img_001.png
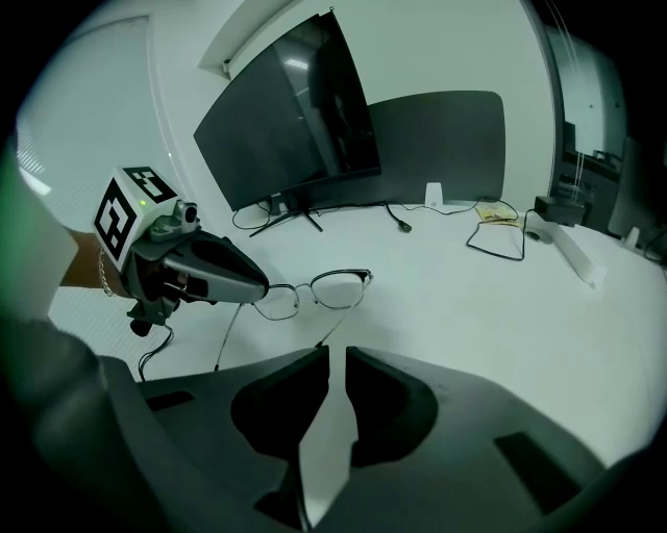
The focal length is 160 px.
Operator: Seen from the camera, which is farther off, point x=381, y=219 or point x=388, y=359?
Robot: That would be point x=381, y=219.
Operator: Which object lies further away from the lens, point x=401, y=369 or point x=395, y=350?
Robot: Point x=395, y=350 is more distant.
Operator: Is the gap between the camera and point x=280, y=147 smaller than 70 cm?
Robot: Yes
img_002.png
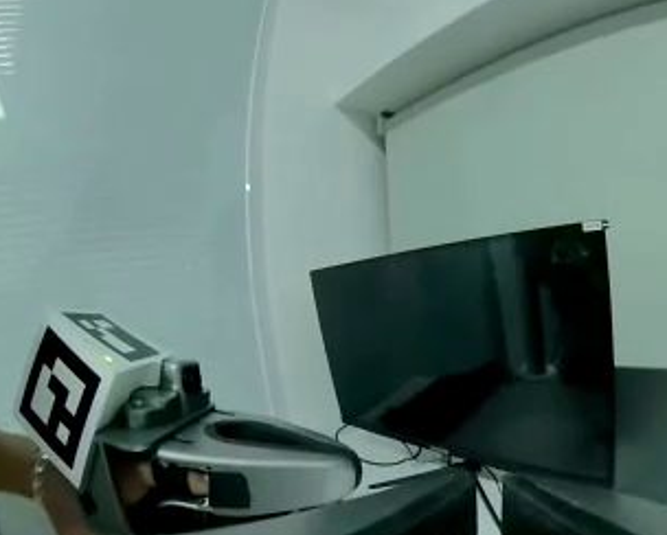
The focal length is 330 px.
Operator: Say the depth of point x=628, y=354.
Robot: Somewhere near 47.4 cm.
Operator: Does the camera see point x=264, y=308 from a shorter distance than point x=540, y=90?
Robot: No
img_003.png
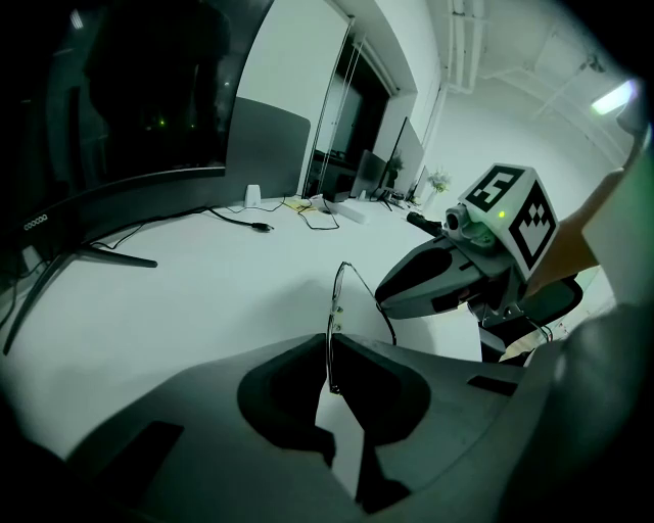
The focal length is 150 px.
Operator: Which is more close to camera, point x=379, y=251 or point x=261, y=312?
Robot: The nearer one is point x=261, y=312.
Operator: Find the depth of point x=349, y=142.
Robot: About 118.4 cm from the camera.
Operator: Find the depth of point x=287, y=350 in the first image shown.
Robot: I'd estimate 15.7 cm.
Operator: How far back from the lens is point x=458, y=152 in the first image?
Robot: 23.8 cm, roughly.
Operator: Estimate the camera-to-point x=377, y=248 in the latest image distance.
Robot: About 37.5 cm from the camera.
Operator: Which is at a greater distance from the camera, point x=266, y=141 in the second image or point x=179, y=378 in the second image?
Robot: The more distant is point x=266, y=141 in the second image.
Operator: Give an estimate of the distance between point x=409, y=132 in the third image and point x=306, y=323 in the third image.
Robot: Best guess: 97.4 cm.
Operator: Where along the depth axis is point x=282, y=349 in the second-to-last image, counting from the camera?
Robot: Its depth is about 101.4 cm.
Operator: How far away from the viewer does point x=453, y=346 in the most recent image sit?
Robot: 18.3 cm, roughly.
